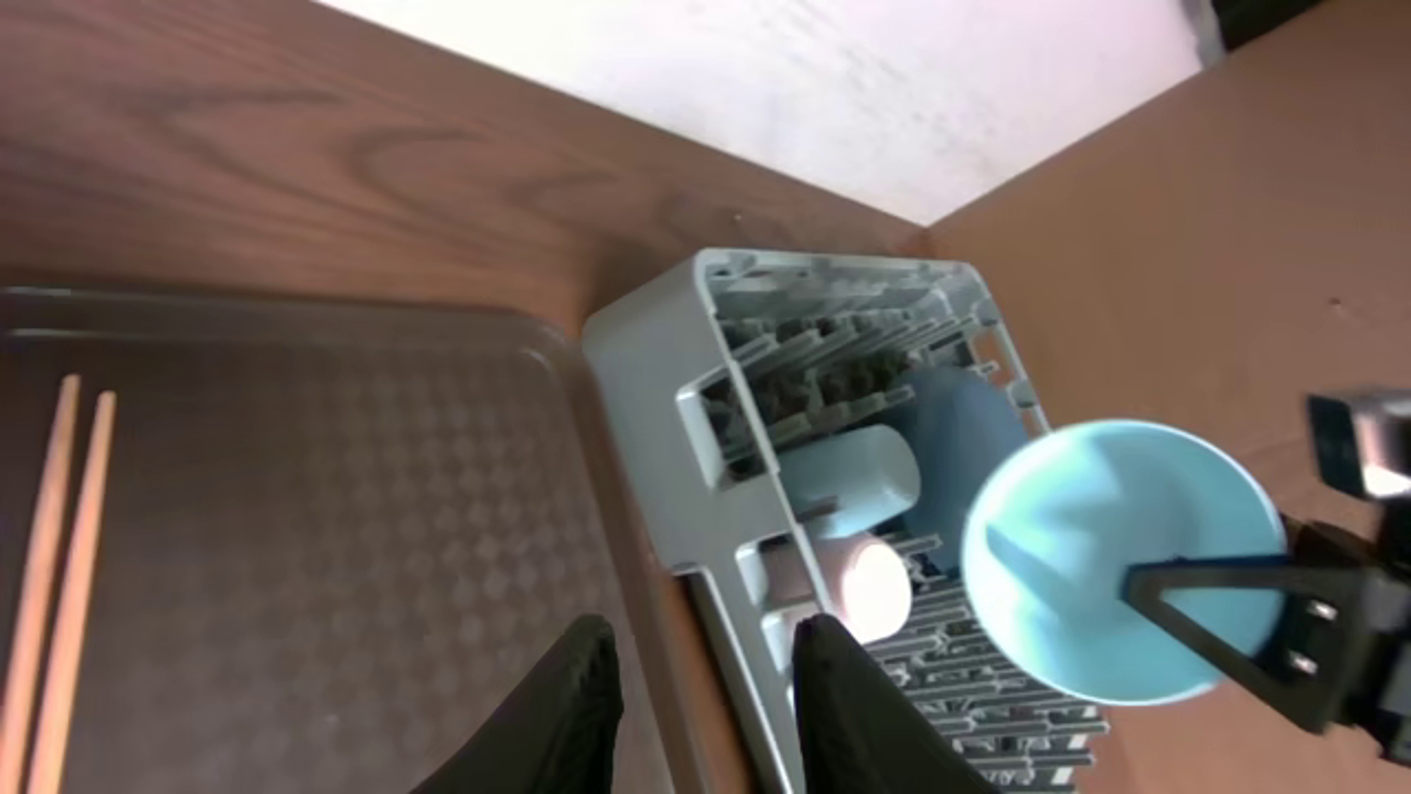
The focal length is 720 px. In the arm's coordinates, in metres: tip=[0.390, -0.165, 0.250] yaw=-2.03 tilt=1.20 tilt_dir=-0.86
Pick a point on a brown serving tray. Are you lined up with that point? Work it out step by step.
Brown serving tray: pixel (369, 530)
Where the gripper would land, going straight down: (189, 771)
Gap right in the picture ≈ 0.035 m
Gap up in the picture ≈ 0.098 m
Picture right, in the arm's axes = (cos(yaw), sin(yaw)) = (cos(-2.03), sin(-2.03)) = (-0.443, -0.896)
Picture up, in the arm's axes = (-sin(yaw), cos(yaw)) = (0.896, -0.443)
Move = gap right · picture right + gap up · picture up = 0.035 · (-0.443, -0.896) + 0.098 · (0.896, -0.443) = (0.072, -0.075) m
New position = tip + move = (0.390, -0.165) + (0.072, -0.075) = (0.462, -0.240) m
Length of the move = √(0.072² + (-0.075)²) = 0.104 m
Lined up (within 0.02 m)? 0.104 ≥ 0.02, so no
